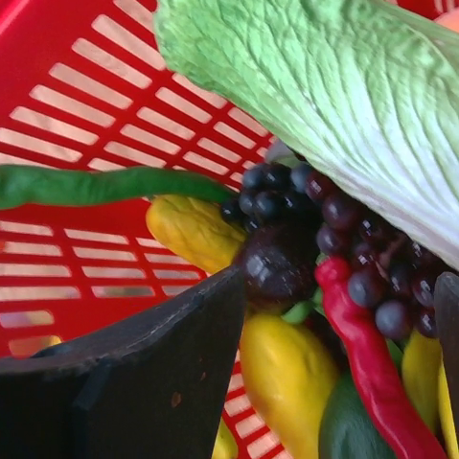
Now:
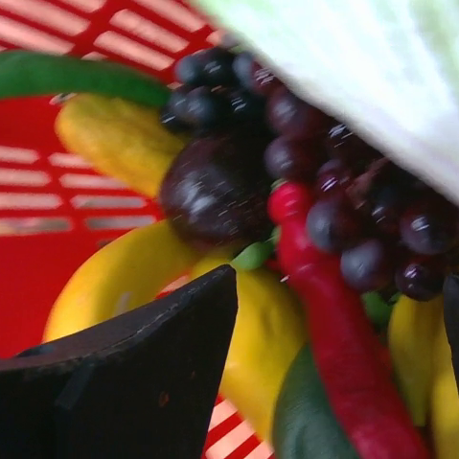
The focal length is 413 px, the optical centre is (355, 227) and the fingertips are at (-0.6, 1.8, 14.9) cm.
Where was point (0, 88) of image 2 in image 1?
[123, 192]
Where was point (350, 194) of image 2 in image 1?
[378, 267]
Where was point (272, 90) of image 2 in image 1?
[326, 195]
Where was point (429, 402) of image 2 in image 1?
[439, 420]
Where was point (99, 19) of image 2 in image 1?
[190, 143]
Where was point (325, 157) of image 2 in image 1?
[358, 241]
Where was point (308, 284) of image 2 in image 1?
[348, 330]
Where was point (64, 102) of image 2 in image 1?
[153, 199]
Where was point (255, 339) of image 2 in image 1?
[299, 376]
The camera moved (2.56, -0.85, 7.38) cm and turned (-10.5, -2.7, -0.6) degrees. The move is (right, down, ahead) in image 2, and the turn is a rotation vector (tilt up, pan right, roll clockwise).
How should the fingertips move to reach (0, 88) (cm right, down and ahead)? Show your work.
Match in image 1: (123, 192)
Lens distortion: small
Without the rotation = (123, 192) rotated by (10.5, 2.7, 0.6) degrees = (142, 113)
Shift in x = 142 - 0 = 142 px
Pixels from centre = 142 - 355 = -213 px
Depth = (focal length * move right - pixels from centre * move ahead) / shift = (413 * 2.56 - (-213) * 7.38) / 142 = (1057.28 - (-1571.94)) / 142 = 2629.22 / 142 = 18.5 cm
Right of the camera ~ -16.1 cm
Down from the camera ~ -6.3 cm
Offset = (right, down, depth) - fingertips = (-16.1, -6.3, 18.5) - (-0.6, 1.8, 14.9) = (-15.5, -8.1, 3.6) cm
Would closing now pinch that exact spot? no
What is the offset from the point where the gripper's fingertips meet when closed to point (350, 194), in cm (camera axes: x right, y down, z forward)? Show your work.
Match in image 1: (378, 267)
Lens distortion: small
Without the rotation = (378, 267) rotated by (10.5, 2.7, 0.6) degrees = (398, 191)
Shift in x = 398 - 350 = 48 px
Pixels from centre = 398 - 355 = 43 px
Depth = (focal length * move right - pixels from centre * move ahead) / shift = (413 * 2.56 - 43 * 7.38) / 48 = (1057.28 - 317.34) / 48 = 739.94 / 48 = 15.4 cm
Right of the camera = (x - centre x) * depth / focal length = (350 - 355) * 15.4 / 413 = -0.2 cm
Down from the camera = (y - centre y) * depth / focal length = (194 - 227) * 15.4 / 413 = -1.2 cm
Offset = (right, down, depth) - fingertips = (-0.2, -1.2, 15.4) - (-0.6, 1.8, 14.9) = (0.4, -3.0, 0.5) cm
Would closing now pinch that exact spot? no
